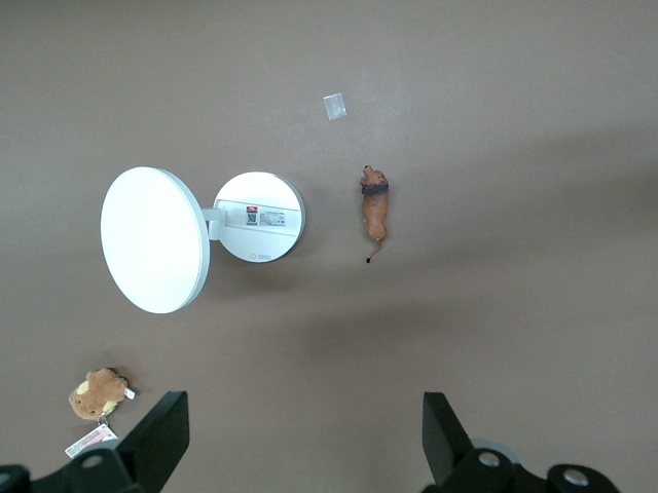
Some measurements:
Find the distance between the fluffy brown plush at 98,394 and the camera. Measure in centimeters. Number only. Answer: 57.8
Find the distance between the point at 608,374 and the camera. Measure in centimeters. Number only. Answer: 55.3
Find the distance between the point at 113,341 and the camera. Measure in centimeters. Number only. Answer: 59.5
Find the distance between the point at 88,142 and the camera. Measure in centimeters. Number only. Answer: 54.6
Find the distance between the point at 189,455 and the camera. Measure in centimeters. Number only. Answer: 62.0
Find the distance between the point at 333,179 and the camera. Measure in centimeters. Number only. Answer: 53.3
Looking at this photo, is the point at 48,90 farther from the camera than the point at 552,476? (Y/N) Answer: Y
